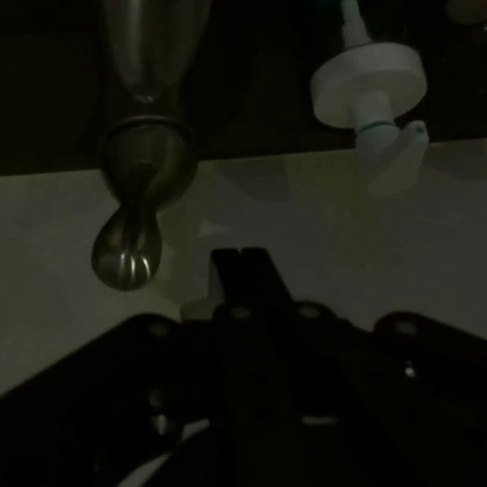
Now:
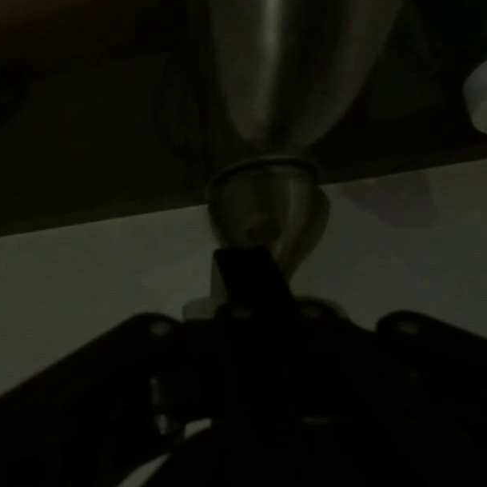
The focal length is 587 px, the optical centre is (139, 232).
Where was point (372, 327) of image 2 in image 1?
on the gripper
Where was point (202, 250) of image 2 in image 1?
[96, 209]
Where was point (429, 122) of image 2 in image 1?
[289, 115]
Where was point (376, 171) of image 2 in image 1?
[246, 152]
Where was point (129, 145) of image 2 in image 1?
[38, 110]
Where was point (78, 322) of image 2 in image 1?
out of view
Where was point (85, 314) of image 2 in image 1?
out of view
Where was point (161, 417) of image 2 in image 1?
on the gripper
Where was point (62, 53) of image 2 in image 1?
out of view
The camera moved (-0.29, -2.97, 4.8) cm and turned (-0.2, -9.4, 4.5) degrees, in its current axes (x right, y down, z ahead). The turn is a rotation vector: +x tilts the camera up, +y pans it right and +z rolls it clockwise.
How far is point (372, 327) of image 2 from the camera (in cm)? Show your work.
Match in image 1: it moves with the camera, so can't triangulate
Depth ≈ 32.1 cm
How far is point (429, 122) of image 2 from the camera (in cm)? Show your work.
Match in image 1: (289, 115)
Lens distortion: small
With the camera's turn undone = (289, 115) rotated by (0.2, 9.4, -4.5) degrees = (387, 90)
Shift in x = 387 − 429 = -42 px
Pixels from centre = 387 − 139 = 248 px
Depth = (focal length × move right − pixels from centre × move ahead) ÷ shift = (587 × (-0.29) − 248 × 4.8) ÷ (-42) = (-170.23 − 1190.4) ÷ (-42) = -1360.63 ÷ (-42) = 32.4 cm
